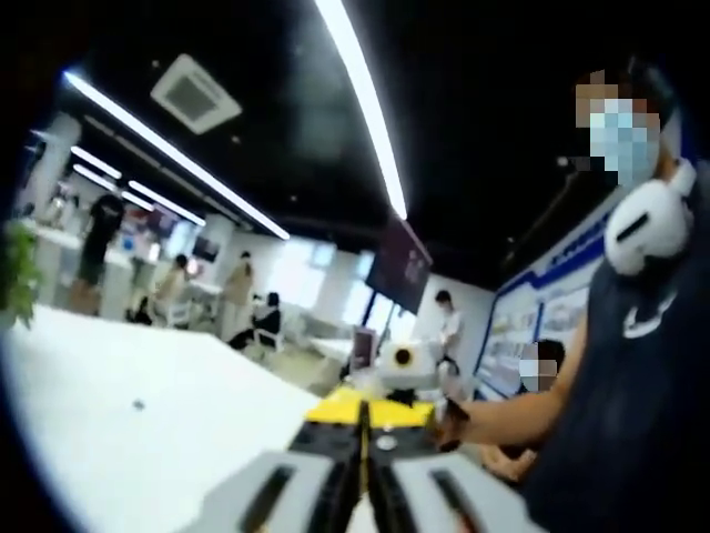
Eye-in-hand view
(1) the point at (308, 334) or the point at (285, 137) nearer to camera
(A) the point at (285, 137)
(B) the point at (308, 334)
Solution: A
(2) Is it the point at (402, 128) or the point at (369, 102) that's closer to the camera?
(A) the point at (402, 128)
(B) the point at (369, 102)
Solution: B
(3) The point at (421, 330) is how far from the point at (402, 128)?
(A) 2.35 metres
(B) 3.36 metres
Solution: B
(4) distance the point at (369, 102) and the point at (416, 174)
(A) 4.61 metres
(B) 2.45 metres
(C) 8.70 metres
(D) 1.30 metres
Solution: D
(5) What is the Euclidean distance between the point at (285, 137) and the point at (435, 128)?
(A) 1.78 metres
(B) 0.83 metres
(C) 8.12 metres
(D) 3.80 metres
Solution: A
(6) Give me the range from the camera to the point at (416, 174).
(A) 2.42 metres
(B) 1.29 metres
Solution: A
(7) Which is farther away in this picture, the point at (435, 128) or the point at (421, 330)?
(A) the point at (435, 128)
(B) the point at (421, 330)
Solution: B
